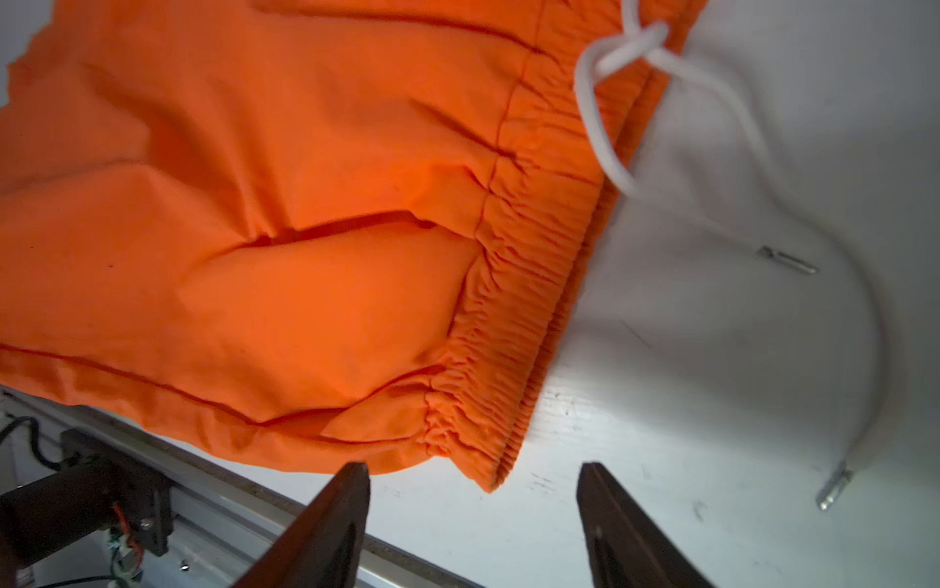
(1) Should a hand pushing the drawstring at <595, 127> toward the gripper rest on its left side, camera's view? Return JSON.
Solution: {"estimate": "no"}
(2) With image rows numbered from the top starting at zero, is the row number of the waistband at <524, 306> smaller than that of the drawstring at <595, 127>? Return JSON.
Solution: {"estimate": "no"}
